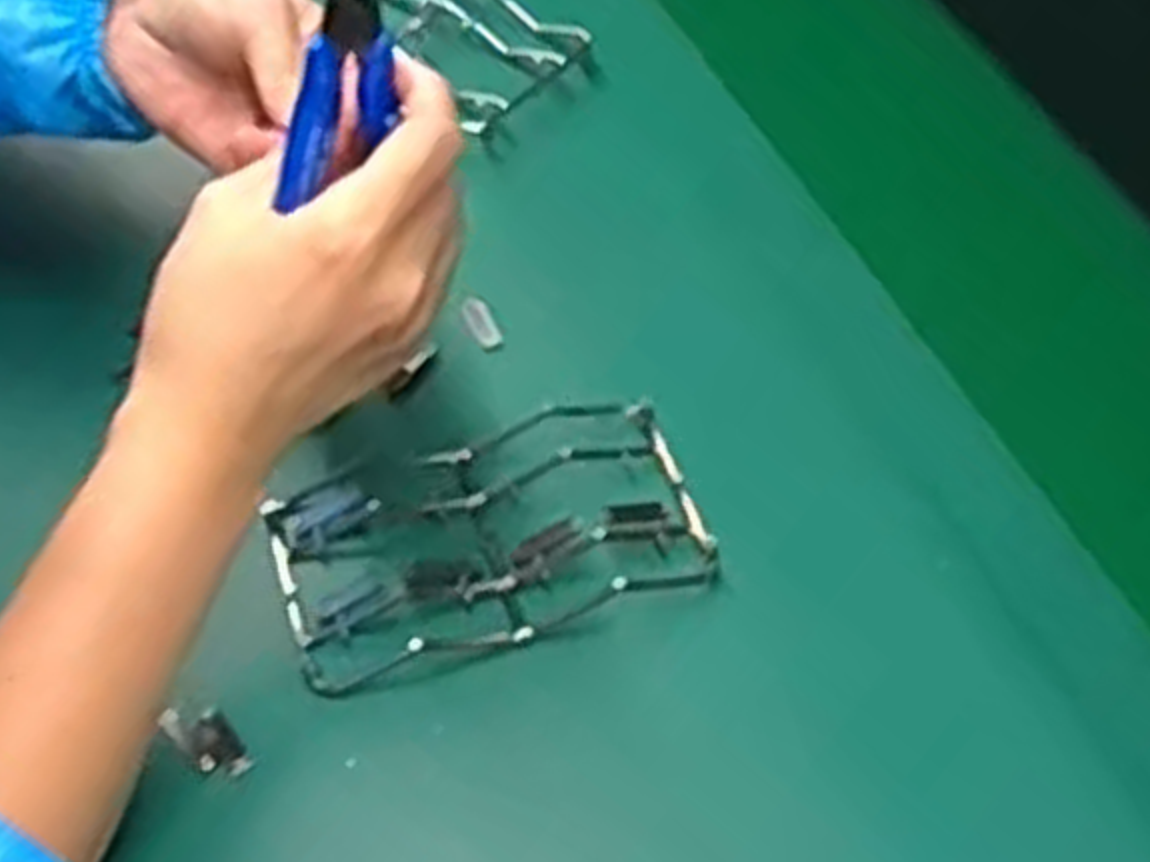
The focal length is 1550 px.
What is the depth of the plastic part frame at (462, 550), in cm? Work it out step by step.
Edge pixels: (284, 607), (687, 480)
Physical span ≈ 15.1 cm
Apparent span = √((687 − 284)² + (607 − 480)²) = 423 px
Depth = focal length × physical span / apparent span = 1550 × 15.1 / 423 = 55.3 cm
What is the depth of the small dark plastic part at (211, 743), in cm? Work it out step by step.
Edge pixels: (179, 709), (232, 777)
Physical span ≈ 2.8 cm
Apparent span = √((232 − 179)² + (777 − 709)²) = 86 px
Depth = focal length × physical span / apparent span = 1550 × 2.8 / 86 = 50.5 cm
